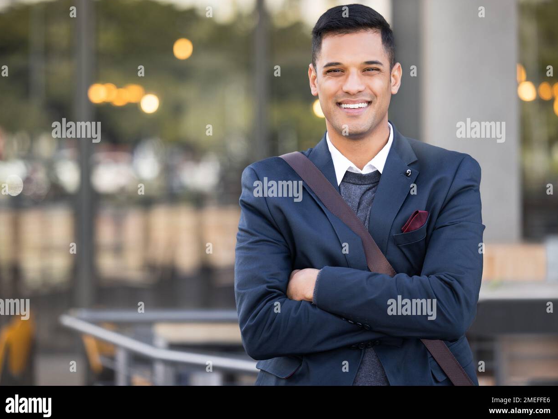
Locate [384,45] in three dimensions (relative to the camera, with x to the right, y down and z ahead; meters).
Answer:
(0.23, -0.36, 3.15)

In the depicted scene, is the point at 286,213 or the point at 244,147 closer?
the point at 286,213

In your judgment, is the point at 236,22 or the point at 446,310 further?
the point at 236,22

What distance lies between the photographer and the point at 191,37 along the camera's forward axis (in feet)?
39.1

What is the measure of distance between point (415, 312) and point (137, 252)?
9214 millimetres

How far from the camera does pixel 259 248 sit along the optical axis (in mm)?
3164

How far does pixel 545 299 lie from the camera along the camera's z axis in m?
7.43

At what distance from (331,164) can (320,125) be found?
27.1ft

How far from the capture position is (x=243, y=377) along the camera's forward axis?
9382 mm

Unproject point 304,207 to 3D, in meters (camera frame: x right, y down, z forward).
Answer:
(0.06, -0.01, 3.12)

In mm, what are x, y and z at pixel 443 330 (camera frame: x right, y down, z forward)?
(349, 257, 3000)

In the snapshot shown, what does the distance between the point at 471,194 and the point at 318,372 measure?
21.0 inches

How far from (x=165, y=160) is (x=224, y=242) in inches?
35.4

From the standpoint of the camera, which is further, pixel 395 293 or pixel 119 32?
pixel 119 32

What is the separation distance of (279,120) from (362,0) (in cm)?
119

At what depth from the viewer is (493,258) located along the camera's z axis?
10.1 meters

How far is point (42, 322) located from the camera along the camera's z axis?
453 inches

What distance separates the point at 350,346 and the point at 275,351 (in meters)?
0.16

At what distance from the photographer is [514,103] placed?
10.6 meters

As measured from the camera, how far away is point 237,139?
11782mm

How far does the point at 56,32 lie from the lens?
1135cm
